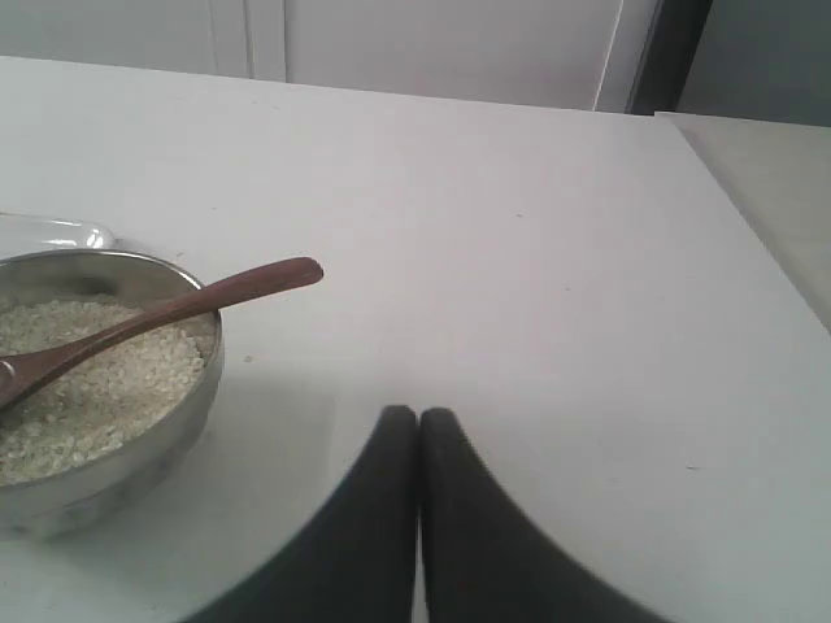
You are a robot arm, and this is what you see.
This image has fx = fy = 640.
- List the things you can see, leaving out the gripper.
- metal bowl, pale grains, brown spoon, clear tray-like item, white table
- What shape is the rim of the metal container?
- The rim is round.
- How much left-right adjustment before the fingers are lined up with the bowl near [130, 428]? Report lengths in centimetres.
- 11.3 cm left
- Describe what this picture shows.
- A metal bowl of pale grains with a brown spoon resting in it sits at the left of a mostly empty white table, with dark gripper fingers at the bottom of the view.
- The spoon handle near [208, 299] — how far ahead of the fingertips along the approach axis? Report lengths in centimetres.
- Around 16.7 cm
